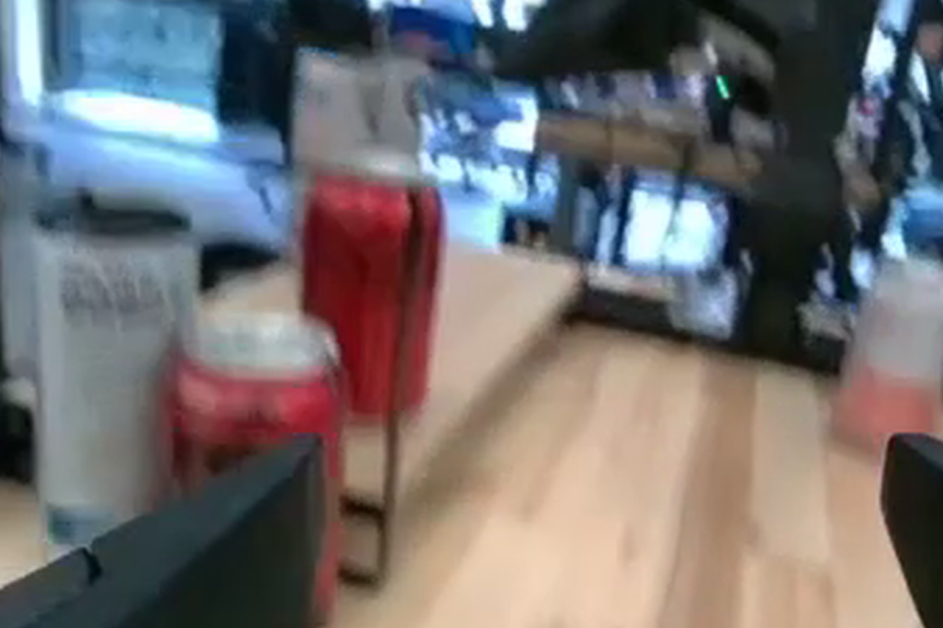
<question>If horizontal pixel positions are counted from the image's left edge, is the white can at (x=115, y=252)'s value larger or smaller than the gripper's?</question>
<answer>smaller</answer>
<question>Does moving the red can at (x=369, y=249) a short way to the right in the image take it farther from the white can at (x=115, y=252)?</question>
<answer>yes</answer>
